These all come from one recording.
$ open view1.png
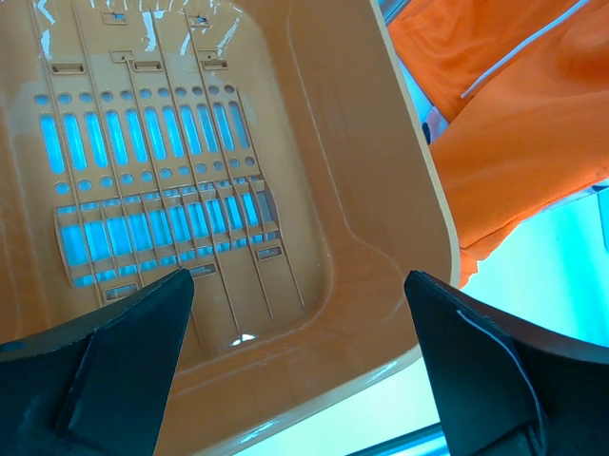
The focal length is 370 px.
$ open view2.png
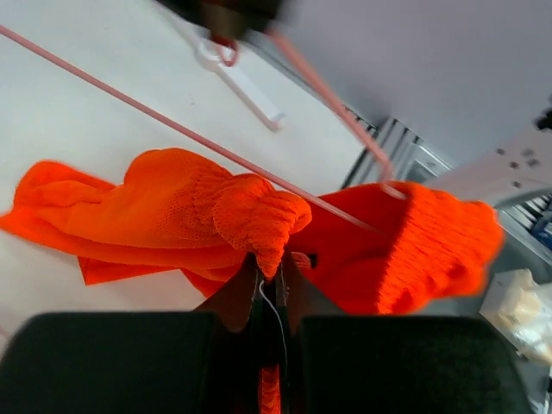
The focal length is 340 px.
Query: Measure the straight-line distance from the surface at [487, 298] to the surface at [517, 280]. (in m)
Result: 0.06 m
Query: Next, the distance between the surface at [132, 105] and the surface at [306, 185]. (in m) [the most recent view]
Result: 0.31 m
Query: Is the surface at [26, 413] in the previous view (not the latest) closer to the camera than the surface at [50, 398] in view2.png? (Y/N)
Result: N
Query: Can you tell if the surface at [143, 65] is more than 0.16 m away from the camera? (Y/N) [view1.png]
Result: Y
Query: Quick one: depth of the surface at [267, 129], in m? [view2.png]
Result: 0.60 m
